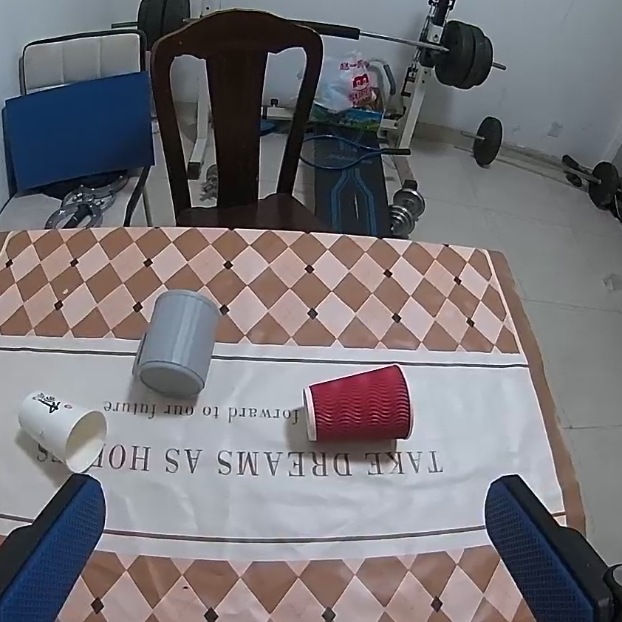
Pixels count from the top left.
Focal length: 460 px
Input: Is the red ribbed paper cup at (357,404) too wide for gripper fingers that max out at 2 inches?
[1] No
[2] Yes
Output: 2
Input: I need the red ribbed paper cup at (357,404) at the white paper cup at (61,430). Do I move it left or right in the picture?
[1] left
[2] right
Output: 1
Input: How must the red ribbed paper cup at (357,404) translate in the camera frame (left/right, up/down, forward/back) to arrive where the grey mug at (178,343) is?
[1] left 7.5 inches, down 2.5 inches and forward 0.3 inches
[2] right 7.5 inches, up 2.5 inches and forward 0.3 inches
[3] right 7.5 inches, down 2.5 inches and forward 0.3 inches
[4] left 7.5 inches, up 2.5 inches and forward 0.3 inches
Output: 4
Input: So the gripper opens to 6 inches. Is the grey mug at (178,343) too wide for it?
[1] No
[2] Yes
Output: 1
